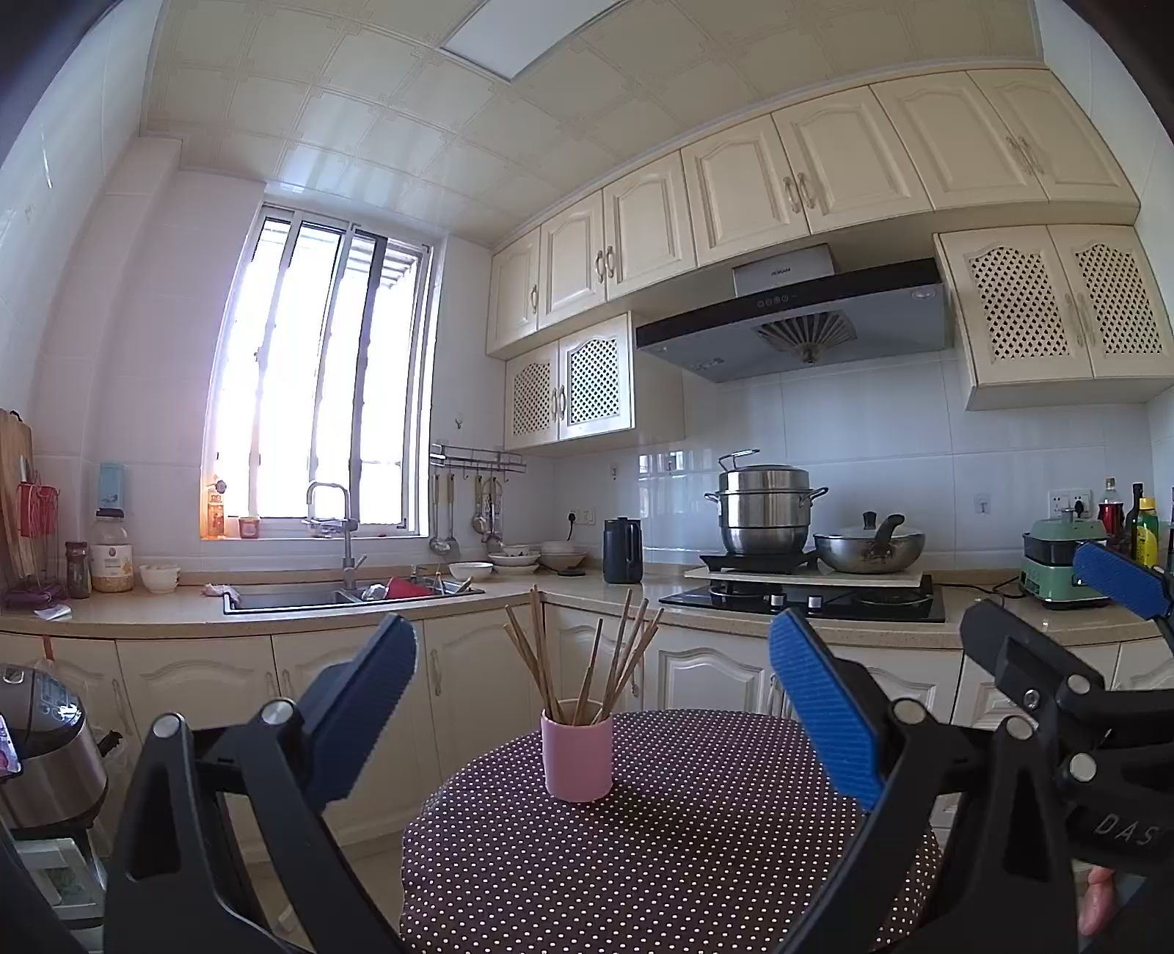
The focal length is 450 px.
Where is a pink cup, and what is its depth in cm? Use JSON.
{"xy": [577, 758], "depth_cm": 43.6}
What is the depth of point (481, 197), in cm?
157.6
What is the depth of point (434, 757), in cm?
108.1
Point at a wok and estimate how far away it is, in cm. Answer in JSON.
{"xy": [870, 547], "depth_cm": 89.2}
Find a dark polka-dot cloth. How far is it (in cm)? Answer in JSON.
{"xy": [661, 859], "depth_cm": 32.5}
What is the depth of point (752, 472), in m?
1.18
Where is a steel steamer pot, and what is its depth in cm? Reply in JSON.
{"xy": [764, 511], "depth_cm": 115.7}
